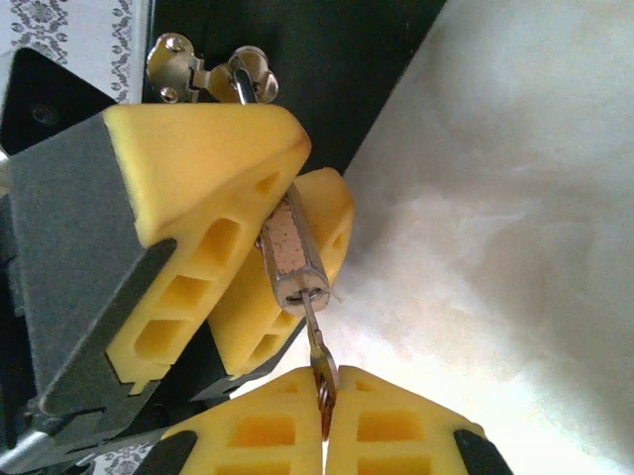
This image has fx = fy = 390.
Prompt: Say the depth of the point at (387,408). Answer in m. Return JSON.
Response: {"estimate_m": 0.071}

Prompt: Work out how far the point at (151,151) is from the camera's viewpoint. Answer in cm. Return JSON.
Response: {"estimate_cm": 7.3}

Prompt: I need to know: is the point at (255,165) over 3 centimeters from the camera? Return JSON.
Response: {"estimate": true}

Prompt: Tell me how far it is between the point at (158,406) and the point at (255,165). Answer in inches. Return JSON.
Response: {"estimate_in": 3.0}

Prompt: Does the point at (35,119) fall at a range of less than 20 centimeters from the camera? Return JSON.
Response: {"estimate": true}

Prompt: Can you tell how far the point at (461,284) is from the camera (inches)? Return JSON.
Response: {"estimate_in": 4.6}

